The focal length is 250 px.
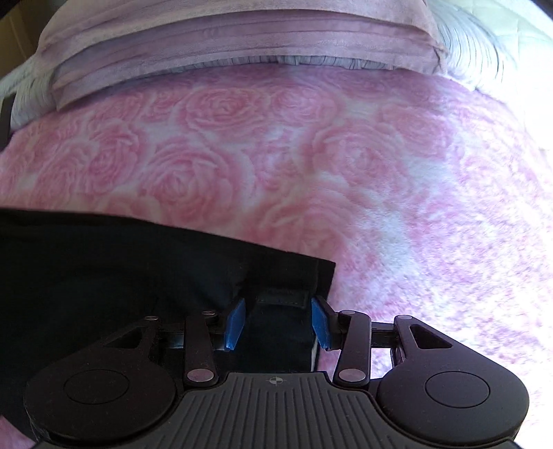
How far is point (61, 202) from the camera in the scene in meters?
0.29

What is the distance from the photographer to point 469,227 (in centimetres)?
24.2

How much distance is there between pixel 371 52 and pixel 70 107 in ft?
2.10

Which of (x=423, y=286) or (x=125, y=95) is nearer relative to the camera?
(x=423, y=286)

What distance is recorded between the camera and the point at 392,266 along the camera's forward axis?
0.751ft

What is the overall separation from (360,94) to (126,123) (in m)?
0.39

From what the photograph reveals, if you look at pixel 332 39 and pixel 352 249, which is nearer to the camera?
pixel 352 249

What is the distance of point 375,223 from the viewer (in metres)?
0.25

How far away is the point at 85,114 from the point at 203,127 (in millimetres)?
303

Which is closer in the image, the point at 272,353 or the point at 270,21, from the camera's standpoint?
the point at 272,353

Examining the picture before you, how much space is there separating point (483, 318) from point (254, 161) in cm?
31.0

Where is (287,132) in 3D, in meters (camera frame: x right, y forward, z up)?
(0.021, 0.317, 0.135)

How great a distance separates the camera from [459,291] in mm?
208

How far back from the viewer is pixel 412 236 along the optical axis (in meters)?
0.24

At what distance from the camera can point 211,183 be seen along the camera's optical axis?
28.3 centimetres

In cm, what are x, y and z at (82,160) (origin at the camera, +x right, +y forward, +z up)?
(-30.3, 32.5, 12.4)

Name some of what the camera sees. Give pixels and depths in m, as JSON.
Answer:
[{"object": "pink rose-patterned fleece blanket", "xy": [311, 145], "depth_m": 0.304}, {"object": "mauve pillow", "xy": [242, 35], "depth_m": 0.334}]

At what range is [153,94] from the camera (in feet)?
1.26
